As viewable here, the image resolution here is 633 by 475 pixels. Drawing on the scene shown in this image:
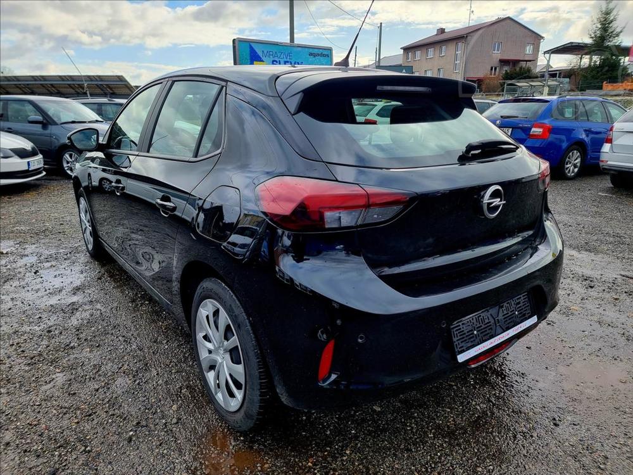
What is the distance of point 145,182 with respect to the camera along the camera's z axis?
2654mm

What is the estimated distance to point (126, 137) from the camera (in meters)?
3.21

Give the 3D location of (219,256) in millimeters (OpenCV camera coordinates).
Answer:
(-420, 84, 1909)

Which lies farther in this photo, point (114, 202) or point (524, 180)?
point (114, 202)

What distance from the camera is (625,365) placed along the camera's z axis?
262 centimetres

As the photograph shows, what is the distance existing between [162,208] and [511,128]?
7.59 metres

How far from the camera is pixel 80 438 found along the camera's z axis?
2.12m

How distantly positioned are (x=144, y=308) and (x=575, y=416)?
9.69ft

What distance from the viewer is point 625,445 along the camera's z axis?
6.61 ft

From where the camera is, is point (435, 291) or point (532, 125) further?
point (532, 125)

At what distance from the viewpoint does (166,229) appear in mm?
2400

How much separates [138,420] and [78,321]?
1404 mm

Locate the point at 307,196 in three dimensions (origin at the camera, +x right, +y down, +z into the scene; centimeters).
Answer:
(-3, -15, 161)

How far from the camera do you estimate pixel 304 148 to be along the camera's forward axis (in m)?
1.75

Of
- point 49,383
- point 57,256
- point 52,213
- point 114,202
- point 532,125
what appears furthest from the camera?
point 532,125

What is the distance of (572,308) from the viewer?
3.33 meters

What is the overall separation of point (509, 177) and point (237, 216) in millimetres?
1216

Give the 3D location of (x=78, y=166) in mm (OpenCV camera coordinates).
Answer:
(-2230, -668, 4141)

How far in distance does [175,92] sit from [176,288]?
4.03ft

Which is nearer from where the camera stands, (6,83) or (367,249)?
(367,249)

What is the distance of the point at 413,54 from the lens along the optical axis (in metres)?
64.7

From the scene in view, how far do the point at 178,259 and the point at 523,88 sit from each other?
32713mm

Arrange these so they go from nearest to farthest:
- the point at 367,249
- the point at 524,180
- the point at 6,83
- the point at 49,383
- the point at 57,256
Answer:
the point at 367,249 < the point at 524,180 < the point at 49,383 < the point at 57,256 < the point at 6,83
